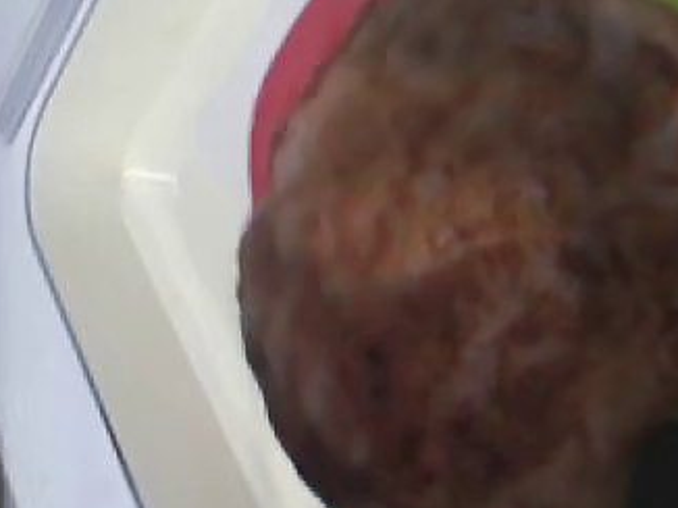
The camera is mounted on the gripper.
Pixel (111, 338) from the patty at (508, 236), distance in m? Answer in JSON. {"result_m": 0.144}
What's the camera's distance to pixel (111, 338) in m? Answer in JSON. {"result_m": 0.255}
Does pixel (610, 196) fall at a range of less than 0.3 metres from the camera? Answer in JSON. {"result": true}
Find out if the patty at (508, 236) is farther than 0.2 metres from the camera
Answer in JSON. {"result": false}
